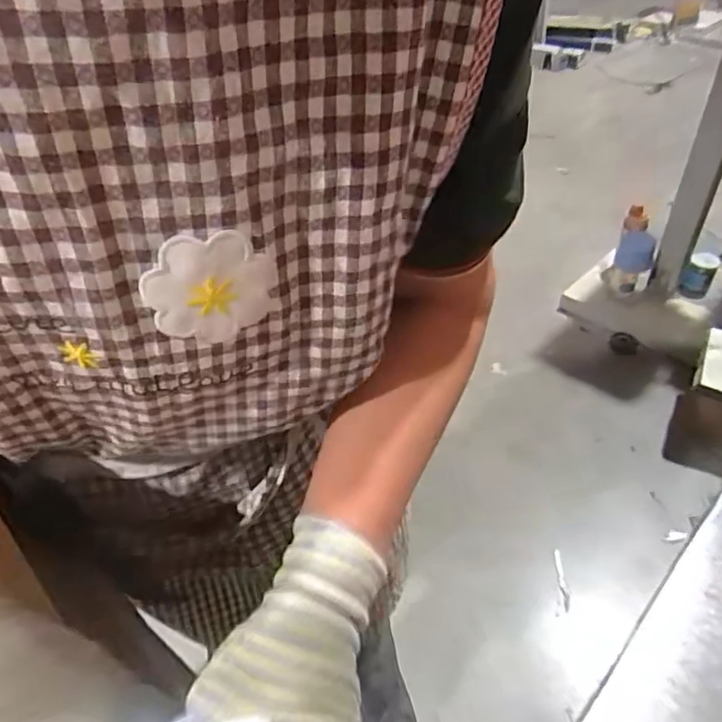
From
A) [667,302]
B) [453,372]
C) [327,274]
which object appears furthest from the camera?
[667,302]

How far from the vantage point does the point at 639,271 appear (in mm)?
1463

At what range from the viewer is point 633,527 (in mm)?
1152

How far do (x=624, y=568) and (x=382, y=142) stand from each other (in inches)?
43.76

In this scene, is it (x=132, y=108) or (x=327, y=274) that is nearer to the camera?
(x=132, y=108)

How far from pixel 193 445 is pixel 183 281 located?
0.389ft

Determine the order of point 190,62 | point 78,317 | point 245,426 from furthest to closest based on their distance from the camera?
point 245,426, point 78,317, point 190,62

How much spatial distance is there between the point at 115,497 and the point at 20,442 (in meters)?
0.12

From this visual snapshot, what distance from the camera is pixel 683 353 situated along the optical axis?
53.77 inches

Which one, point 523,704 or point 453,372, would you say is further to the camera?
point 523,704

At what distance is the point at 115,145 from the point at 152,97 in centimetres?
1.9

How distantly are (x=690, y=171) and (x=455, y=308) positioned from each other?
1272 millimetres

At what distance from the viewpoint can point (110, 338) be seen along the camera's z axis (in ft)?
0.69

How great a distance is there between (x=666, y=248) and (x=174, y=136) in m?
1.52

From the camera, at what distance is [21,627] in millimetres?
230

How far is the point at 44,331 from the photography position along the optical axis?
0.21m

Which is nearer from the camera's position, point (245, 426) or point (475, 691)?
point (245, 426)

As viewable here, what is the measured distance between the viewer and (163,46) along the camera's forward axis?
154 millimetres

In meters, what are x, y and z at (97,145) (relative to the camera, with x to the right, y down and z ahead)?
(-0.076, -0.062, 0.166)

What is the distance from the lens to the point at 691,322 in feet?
4.65

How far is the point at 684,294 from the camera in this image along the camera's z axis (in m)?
1.48

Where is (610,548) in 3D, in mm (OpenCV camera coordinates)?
(493, 371, 1136)

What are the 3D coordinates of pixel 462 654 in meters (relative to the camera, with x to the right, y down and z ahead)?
(0.197, 0.569, 1.115)
